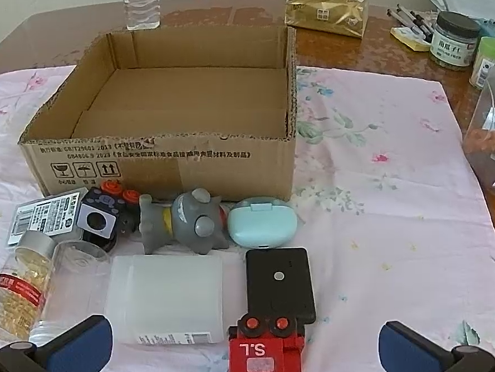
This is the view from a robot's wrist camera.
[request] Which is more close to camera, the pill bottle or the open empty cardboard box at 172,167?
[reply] Closer: the pill bottle
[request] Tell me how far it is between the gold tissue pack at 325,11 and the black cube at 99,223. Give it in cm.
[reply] My estimate is 50.1 cm.
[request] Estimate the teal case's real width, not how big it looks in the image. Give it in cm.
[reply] I'd put it at 6.1 cm.
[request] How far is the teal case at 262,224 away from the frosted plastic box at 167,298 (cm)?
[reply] I get 10.7 cm.
